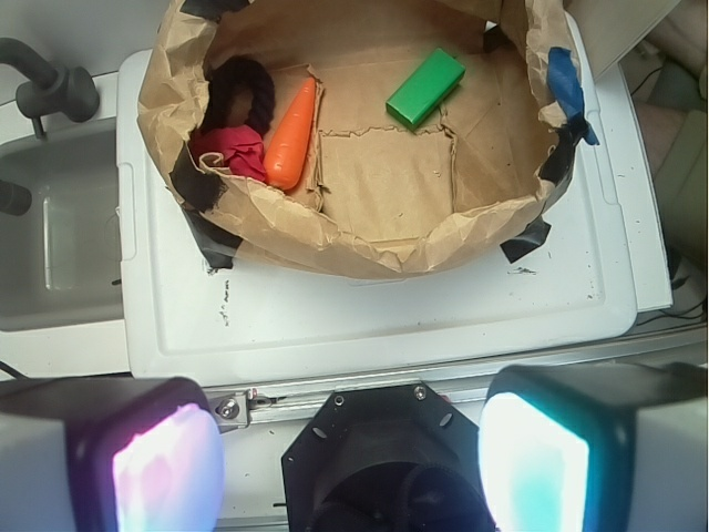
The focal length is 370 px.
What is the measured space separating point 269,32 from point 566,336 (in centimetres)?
33.5

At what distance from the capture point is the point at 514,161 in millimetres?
289

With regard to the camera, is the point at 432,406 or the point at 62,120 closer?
the point at 432,406

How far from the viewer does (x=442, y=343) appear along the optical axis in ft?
0.921

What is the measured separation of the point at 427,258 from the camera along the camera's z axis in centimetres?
16.4

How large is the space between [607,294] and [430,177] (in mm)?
170

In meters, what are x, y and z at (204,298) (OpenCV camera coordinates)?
(-0.106, 0.022, 0.291)

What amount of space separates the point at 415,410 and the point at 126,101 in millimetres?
353

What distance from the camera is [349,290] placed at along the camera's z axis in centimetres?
28.7

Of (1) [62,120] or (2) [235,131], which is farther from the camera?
(1) [62,120]

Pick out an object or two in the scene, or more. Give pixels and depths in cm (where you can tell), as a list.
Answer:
- raised crumpled paper wall (366, 237)
- sink (55, 245): 34.0 cm
- green block (427, 88): 27.7 cm

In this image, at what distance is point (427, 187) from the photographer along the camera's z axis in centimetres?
28.6

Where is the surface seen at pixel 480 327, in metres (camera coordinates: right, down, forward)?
(0.111, 0.043, 0.281)

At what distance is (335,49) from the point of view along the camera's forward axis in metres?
0.299

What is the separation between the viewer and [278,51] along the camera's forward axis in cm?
29.5

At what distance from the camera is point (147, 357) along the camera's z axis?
28.7 centimetres

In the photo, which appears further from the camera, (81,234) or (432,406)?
(81,234)

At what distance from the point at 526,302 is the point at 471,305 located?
0.044 m
